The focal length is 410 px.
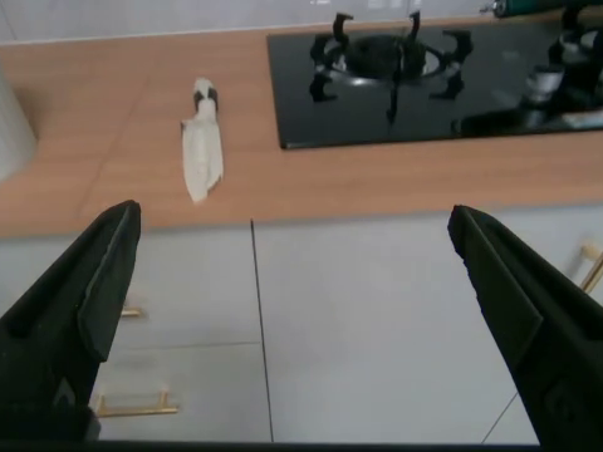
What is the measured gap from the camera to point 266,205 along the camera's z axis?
0.352 metres

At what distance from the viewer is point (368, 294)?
1.517ft

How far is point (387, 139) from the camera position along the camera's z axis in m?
0.428

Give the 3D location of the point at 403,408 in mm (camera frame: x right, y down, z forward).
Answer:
(169, 305, 696)

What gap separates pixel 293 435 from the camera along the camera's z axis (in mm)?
736

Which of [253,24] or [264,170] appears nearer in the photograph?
[264,170]

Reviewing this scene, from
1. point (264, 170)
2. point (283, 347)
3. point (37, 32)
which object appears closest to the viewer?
point (264, 170)

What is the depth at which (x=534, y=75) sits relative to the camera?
49.6cm

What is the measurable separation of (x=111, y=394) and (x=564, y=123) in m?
0.670

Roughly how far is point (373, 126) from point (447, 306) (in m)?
0.226

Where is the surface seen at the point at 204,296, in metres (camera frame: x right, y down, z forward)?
(-0.107, 0.078, 0.442)

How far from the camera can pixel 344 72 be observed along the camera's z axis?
1.861ft

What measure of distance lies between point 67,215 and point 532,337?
357 mm

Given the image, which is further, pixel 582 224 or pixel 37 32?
pixel 37 32

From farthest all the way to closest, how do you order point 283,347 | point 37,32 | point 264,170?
1. point 37,32
2. point 283,347
3. point 264,170

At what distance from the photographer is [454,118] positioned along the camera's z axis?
46.9cm

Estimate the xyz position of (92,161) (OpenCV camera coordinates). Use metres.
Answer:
(-0.218, -0.067, 0.409)

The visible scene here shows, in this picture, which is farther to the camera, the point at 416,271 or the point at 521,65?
the point at 521,65

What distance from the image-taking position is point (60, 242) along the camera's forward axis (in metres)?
0.363

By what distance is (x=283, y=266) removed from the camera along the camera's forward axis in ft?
1.372

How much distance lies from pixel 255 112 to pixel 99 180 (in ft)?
0.658

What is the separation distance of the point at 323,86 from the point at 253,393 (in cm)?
44.9

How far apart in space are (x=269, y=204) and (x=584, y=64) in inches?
20.08
